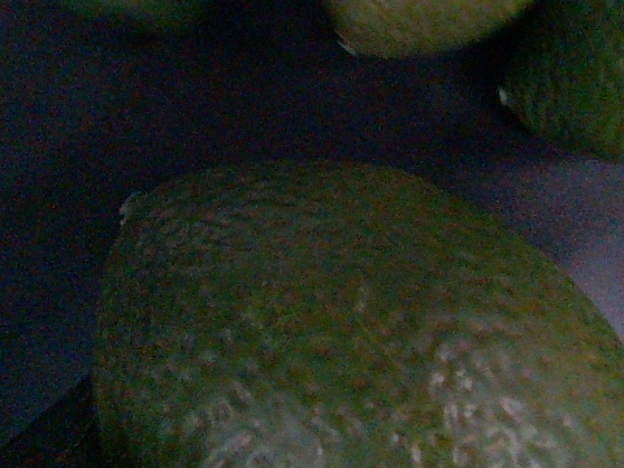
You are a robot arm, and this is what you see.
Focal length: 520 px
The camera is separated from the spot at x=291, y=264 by 2.4 inches.
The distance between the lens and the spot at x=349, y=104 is 5.9 inches.
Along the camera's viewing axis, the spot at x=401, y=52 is 4.7 inches out.
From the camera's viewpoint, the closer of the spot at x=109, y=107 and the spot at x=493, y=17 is the spot at x=493, y=17.
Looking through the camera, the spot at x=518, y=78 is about 4.7 inches away.
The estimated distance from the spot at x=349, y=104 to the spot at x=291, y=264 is 3.9 inches.
